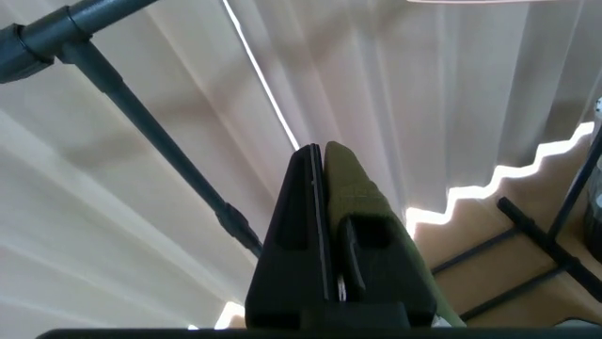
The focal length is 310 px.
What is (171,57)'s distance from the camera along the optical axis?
1.764 ft

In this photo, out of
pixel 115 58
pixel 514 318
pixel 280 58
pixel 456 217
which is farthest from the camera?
pixel 456 217

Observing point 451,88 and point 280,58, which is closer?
point 280,58

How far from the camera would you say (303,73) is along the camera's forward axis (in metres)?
0.640

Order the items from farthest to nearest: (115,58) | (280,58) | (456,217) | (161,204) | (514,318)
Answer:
(456,217) → (514,318) → (161,204) → (280,58) → (115,58)

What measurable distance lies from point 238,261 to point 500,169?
0.994 meters

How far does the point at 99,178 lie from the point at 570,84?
1.295 m

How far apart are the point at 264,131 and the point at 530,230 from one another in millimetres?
947

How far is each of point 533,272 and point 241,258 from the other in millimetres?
927

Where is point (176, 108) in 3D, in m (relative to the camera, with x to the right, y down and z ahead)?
(-0.234, -0.119, 0.595)

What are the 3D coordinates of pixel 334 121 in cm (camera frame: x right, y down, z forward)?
(9.3, -12.0, 75.0)

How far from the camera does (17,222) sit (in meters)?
0.671

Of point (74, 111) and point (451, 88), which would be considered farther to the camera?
point (451, 88)

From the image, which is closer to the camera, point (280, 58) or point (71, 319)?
point (280, 58)

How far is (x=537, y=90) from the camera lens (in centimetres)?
88.4

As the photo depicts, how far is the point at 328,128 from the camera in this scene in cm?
76.0

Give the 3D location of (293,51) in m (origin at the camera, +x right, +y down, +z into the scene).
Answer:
(-0.007, -0.233, 0.601)

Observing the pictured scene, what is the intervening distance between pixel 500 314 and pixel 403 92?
73.0 cm

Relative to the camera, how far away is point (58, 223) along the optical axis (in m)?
0.700

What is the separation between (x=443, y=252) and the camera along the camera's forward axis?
1064mm

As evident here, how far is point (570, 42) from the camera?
79.4 centimetres

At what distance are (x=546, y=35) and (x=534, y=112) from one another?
0.895 feet

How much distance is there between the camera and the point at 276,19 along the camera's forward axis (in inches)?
21.72
